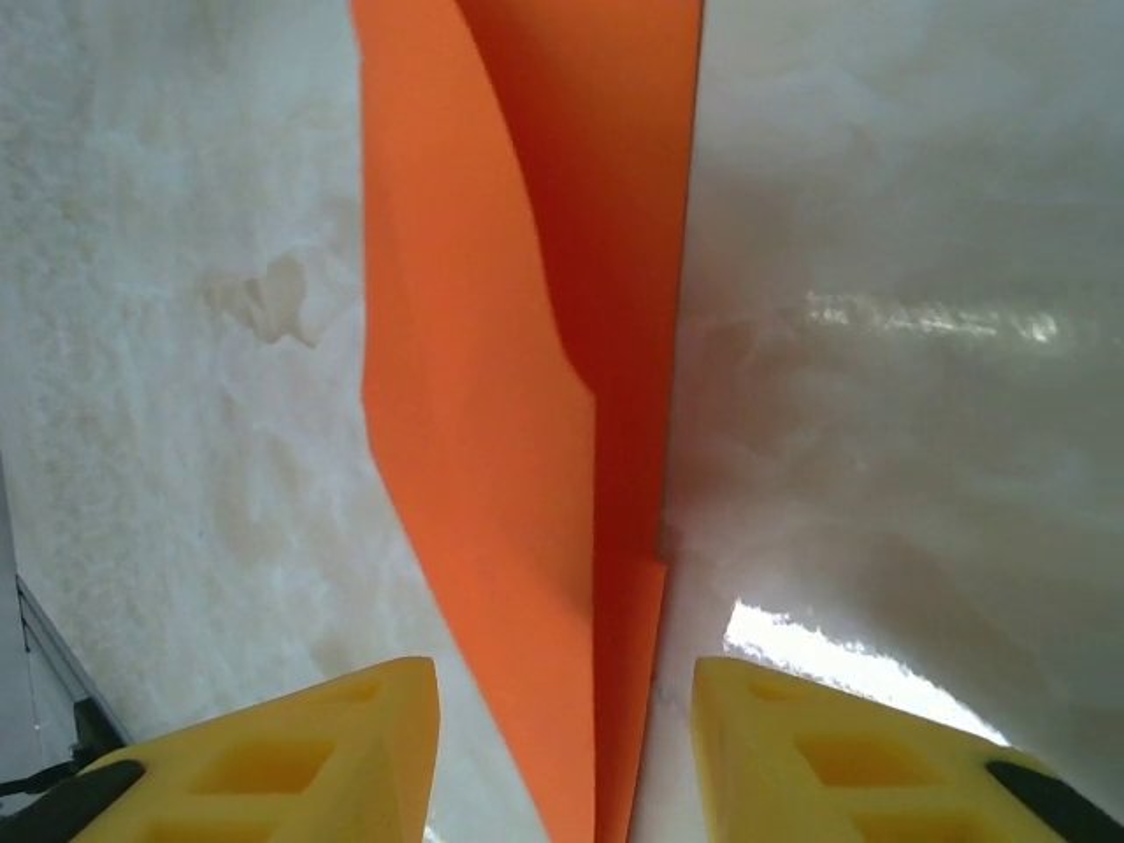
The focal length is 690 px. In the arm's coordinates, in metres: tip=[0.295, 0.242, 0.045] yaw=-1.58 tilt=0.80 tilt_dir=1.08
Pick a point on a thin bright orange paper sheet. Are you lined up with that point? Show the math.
Thin bright orange paper sheet: pixel (529, 122)
Spot straight below the gripper: (710, 611)
Offset right in the picture ≈ -0.032 m
Offset up in the picture ≈ 0.087 m
Picture right, in the arm's axes = (cos(yaw), sin(yaw)) = (cos(-1.58), sin(-1.58)) = (-0.009, -1.000)
Picture up, in the arm's axes = (-sin(yaw), cos(yaw)) = (1.000, -0.009)
Move = offset right × picture right + offset up × picture up = -0.032 × (-0.009, -1.000) + 0.087 × (1.000, -0.009) = (0.087, 0.031) m
Goal = tip + move = (0.295, 0.242) + (0.087, 0.031) = (0.382, 0.273) m
Distance to move = √(0.087² + 0.031²) = 0.092 m
Lined up (within 0.02 m)? 0.092 ≥ 0.02, so no
